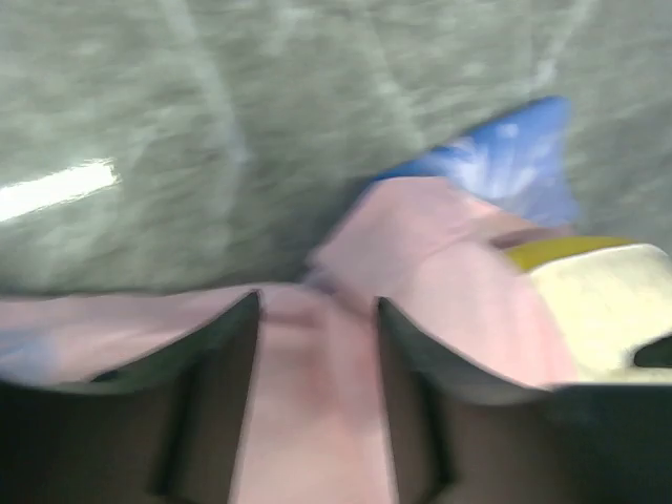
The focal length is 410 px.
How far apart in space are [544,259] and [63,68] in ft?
0.96

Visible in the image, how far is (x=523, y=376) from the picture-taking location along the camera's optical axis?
225 mm

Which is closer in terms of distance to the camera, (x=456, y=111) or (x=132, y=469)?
(x=132, y=469)

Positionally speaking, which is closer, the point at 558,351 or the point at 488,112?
the point at 558,351

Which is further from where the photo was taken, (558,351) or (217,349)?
(558,351)

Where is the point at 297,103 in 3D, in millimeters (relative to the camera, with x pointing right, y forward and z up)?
(-23, 255, 94)

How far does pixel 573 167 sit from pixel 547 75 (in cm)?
8.7

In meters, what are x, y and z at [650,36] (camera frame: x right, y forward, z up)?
(0.296, 0.382, 0.205)

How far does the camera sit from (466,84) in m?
0.30

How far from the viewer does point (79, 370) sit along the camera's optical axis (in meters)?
0.20

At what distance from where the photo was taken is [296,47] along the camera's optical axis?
249mm

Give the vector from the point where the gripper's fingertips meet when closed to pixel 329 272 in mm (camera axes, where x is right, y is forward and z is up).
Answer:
(3, 83, 8)

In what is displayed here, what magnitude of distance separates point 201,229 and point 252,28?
0.396 feet

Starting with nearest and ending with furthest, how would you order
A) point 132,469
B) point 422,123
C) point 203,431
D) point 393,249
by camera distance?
point 132,469, point 203,431, point 393,249, point 422,123

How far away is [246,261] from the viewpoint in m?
0.26

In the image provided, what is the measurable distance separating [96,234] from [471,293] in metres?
0.21

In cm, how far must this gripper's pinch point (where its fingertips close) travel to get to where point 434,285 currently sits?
8.7

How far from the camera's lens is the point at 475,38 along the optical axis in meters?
0.30

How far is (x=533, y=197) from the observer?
0.34 metres

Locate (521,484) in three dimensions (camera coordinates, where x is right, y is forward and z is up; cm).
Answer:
(1.9, 4.2, -2.4)

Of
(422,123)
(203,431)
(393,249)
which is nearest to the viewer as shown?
(203,431)

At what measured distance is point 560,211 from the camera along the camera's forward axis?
1.185 ft

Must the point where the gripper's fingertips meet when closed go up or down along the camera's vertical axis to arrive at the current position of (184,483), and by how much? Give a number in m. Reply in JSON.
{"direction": "down", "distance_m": 0.026}

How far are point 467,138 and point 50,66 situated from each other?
0.27 meters

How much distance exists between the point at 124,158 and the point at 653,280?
32.7cm

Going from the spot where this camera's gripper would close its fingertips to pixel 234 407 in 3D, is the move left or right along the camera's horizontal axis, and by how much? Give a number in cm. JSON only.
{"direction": "left", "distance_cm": 2.1}

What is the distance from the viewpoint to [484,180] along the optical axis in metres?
0.32
